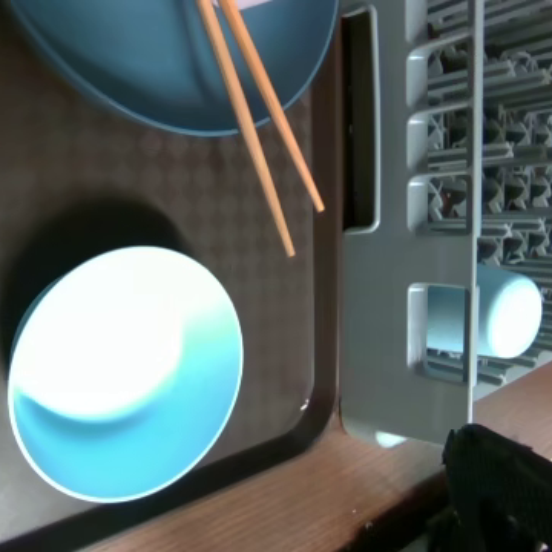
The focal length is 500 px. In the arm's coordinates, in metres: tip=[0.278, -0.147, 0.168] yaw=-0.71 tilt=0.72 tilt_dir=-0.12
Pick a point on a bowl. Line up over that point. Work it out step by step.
Bowl: at (124, 376)
Where the gripper would land: (17, 338)
Offset right in the image ≈ 0.068 m
Offset up in the image ≈ -0.036 m
Image right, in the arm's axes = (cos(yaw), sin(yaw)) = (cos(-0.71), sin(-0.71)) = (0.758, -0.652)
Image up, in the arm's axes = (-sin(yaw), cos(yaw)) = (0.652, 0.758)
Move = offset right × image right + offset up × image up = 0.068 × (0.758, -0.652) + (-0.036) × (0.652, 0.758) = (0.028, -0.072) m
Goal = tip + move = (0.278, -0.147) + (0.028, -0.072) = (0.306, -0.219) m
Length of the move = √(0.028² + (-0.072)²) = 0.077 m
Lined up to begin with (within 0.02 m)? 0.077 ≥ 0.02, so no
